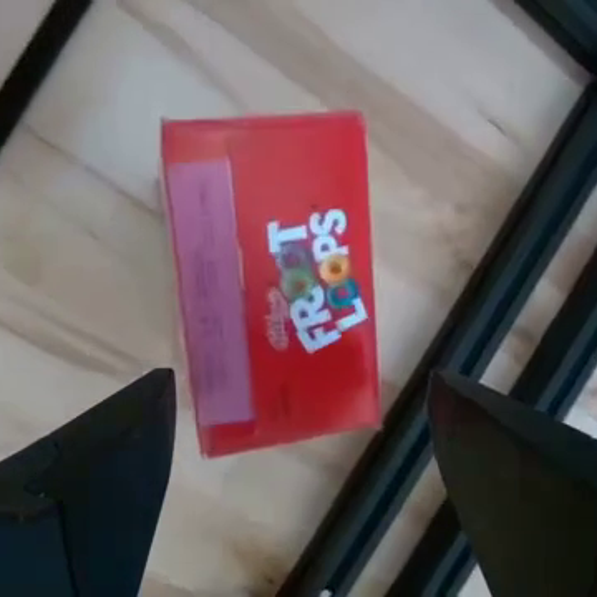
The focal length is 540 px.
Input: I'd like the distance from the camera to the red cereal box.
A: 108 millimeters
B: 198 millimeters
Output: A: 108 millimeters
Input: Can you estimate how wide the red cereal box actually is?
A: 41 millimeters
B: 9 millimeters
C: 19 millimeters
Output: A: 41 millimeters
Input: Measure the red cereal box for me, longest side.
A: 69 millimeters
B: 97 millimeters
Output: A: 69 millimeters
